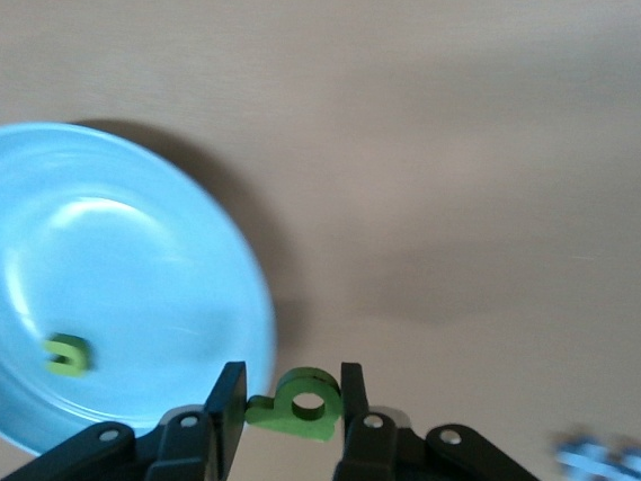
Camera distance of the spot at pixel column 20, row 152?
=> Approximately 211mm
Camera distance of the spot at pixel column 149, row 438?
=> Approximately 118mm
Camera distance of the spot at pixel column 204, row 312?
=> Approximately 236mm
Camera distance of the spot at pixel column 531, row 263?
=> Approximately 221mm
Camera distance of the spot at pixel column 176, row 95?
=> Approximately 209mm
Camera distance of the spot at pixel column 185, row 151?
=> Approximately 217mm
